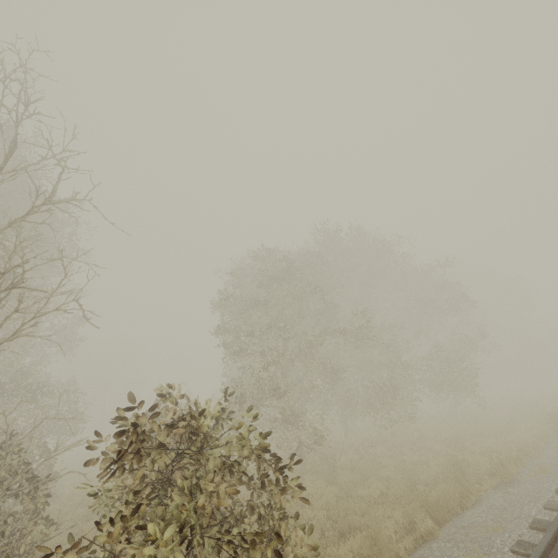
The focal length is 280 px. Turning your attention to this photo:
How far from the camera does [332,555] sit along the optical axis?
5547 mm

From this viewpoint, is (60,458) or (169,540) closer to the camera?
(169,540)

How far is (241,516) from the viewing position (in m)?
4.77

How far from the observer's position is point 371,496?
806 cm

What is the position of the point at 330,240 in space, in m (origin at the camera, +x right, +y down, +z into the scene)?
(3.73, -2.84, 20.42)

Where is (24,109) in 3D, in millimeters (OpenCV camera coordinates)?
(-5498, -3668, 6035)

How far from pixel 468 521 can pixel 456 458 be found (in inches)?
182

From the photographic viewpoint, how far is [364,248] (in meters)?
20.5

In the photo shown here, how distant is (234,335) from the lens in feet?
41.3

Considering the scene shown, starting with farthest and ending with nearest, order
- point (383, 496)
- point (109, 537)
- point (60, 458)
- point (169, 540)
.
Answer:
point (60, 458)
point (383, 496)
point (109, 537)
point (169, 540)

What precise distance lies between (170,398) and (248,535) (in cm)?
220

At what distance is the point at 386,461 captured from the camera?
10914 millimetres

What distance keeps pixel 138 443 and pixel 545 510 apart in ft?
25.5

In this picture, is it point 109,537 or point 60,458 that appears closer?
point 109,537

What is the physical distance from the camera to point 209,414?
4156mm

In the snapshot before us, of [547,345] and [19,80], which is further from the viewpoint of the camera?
[547,345]

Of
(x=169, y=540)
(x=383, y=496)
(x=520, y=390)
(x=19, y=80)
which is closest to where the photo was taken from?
(x=169, y=540)

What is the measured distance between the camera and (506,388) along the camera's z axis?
34.6 m
